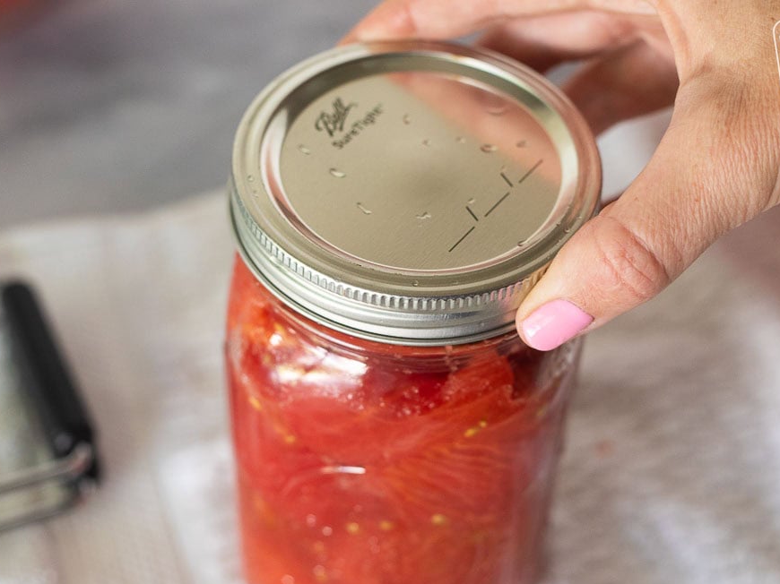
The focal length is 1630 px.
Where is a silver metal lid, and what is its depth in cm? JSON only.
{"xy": [408, 187], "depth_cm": 41.1}
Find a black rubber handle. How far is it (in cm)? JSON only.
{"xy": [47, 373], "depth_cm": 52.8}
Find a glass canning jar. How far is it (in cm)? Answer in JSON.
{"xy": [397, 344], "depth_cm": 39.4}
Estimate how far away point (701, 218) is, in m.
0.387
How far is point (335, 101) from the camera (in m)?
0.430
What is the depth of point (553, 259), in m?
0.393
